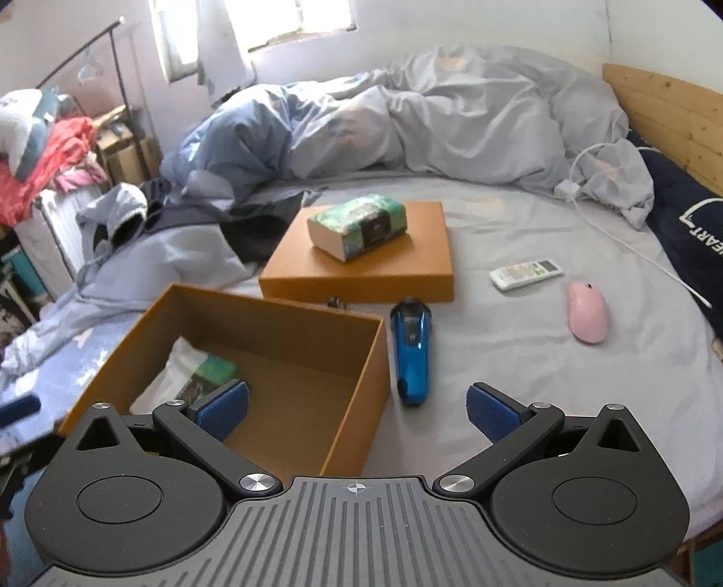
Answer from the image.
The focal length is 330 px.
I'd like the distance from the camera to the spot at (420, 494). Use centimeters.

It's roughly 5.2 cm from the lens.

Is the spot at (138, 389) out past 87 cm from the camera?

no

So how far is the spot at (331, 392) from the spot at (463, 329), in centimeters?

Estimated: 19.0 cm.

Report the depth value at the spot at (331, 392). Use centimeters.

Depth: 38.5 cm.

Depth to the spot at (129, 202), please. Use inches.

The depth is 23.2 in.

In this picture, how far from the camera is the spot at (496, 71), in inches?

Somewhere near 31.1 in.

